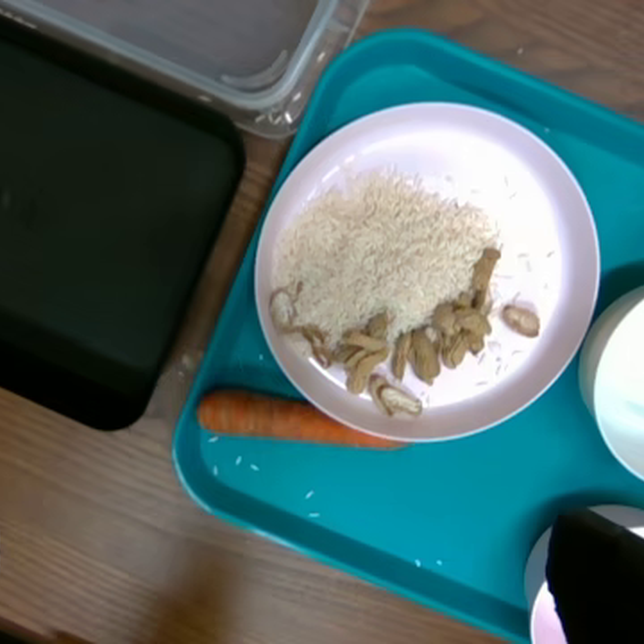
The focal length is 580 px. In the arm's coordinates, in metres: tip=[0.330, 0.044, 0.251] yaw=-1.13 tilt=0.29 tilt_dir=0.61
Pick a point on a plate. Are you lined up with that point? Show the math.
Plate: pixel (448, 144)
Spot straight below the gripper: (294, 309)
Gap right in the image ≈ 0.082 m
Gap up in the image ≈ 0.092 m
Image right, in the arm's axes = (cos(yaw), sin(yaw)) = (cos(-1.13), sin(-1.13)) = (0.427, -0.904)
Image up, in the arm's axes = (-sin(yaw), cos(yaw)) = (0.904, 0.427)
Move = gap right × image right + gap up × image up = 0.082 × (0.427, -0.904) + 0.092 × (0.904, 0.427) = (0.118, -0.035) m
Target = tip + move = (0.330, 0.044) + (0.118, -0.035) = (0.448, 0.009) m
Length of the move = √(0.118² + (-0.035)²) = 0.123 m
Lined up (within 0.02 m)? 0.123 ≥ 0.02, so no
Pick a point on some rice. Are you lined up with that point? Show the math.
Rice: pixel (381, 244)
Spot straight below the gripper: (294, 309)
Gap right in the image ≈ 0.049 m
Gap up in the image ≈ 0.038 m
Image right, in the arm's axes = (cos(yaw), sin(yaw)) = (cos(-1.13), sin(-1.13)) = (0.427, -0.904)
Image up, in the arm's axes = (-sin(yaw), cos(yaw)) = (0.904, 0.427)
Move = gap right × image right + gap up × image up = 0.049 × (0.427, -0.904) + 0.038 × (0.904, 0.427) = (0.055, -0.028) m
Target = tip + move = (0.330, 0.044) + (0.055, -0.028) = (0.385, 0.016) m
Length of the move = √(0.055² + (-0.028)²) = 0.062 m
Lined up (within 0.02 m)? 0.062 ≥ 0.02, so no
